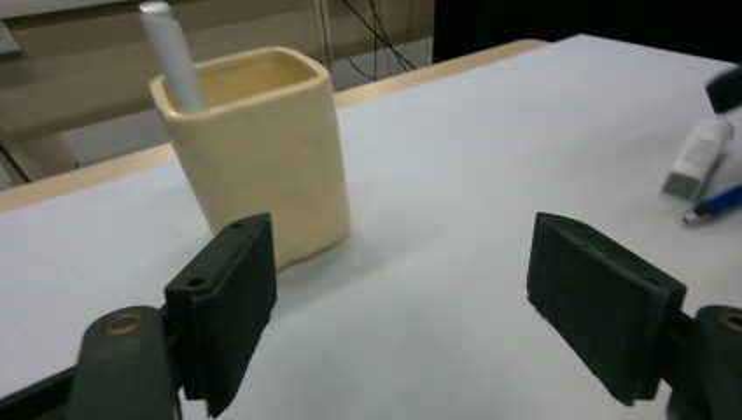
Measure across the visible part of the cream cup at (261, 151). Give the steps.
True size ≈ 13.1 cm
Edges: (230, 54), (296, 259)
Size in pixels = √((296 − 230)² + (259 − 54)²) = 215 px
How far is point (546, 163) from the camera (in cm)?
31.3
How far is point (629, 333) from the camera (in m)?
0.068
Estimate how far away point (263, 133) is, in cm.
18.0
